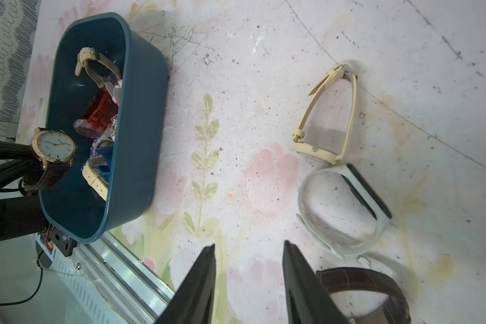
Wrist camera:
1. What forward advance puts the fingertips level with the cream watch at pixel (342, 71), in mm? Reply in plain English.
Moving straight along its axis, the tool tip reaches the level of the cream watch at pixel (342, 71) after 110 millimetres.
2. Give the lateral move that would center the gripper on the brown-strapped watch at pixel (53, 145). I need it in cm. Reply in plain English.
Compared with the fingertips, the brown-strapped watch at pixel (53, 145) sits off to the side by 22.7 centimetres left.
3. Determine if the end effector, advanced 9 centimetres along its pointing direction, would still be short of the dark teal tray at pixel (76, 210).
yes
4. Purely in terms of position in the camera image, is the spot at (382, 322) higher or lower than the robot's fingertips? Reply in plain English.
The spot at (382, 322) is lower in the camera image.
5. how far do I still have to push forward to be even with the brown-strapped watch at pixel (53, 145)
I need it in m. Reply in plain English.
The remaining forward travel before the fingers are even with the brown-strapped watch at pixel (53, 145) is 0.139 metres.
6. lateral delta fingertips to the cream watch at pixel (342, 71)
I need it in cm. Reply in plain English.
The off-center distance of the cream watch at pixel (342, 71) from the gripper centerline is 7.8 centimetres right.
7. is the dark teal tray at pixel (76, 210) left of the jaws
yes
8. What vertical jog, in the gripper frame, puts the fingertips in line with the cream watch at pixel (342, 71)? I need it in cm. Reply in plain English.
The TCP, moving up or down in the gripper's own frame to center on the cream watch at pixel (342, 71), needs to go 6.5 centimetres up.
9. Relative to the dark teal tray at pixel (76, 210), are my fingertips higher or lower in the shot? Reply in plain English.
The fingertips are lower in the shot.
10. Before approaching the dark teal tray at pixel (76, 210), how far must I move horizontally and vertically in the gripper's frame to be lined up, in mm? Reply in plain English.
To center the dark teal tray at pixel (76, 210) on the tool axis, the gripper moves 224 millimetres left and 100 millimetres down.
